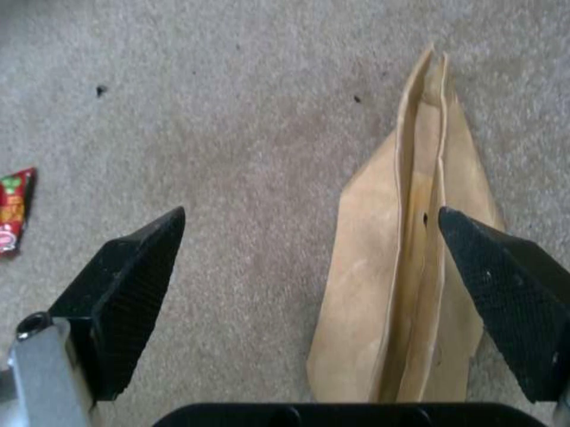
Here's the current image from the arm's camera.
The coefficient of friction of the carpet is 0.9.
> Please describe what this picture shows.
A brown paper bag lies on a speckled greyish-beige carpet between the two black fingers of a gripper, with part of a small red packet visible at the left edge and a few dark specks on the floor.
> From the camera, how far is the small red wrapper @ (13, 207)?
28.3 cm
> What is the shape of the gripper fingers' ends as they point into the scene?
The fingers taper to narrow, wedge-like ends.
> From the camera, how far is the folded brown paper @ (404, 284)?
18.1 cm
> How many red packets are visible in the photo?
There is one red packet visible.
> For point (198, 368) and point (472, 347), which is farther from the camera?
Point (198, 368)
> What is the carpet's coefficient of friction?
It is 0.9.
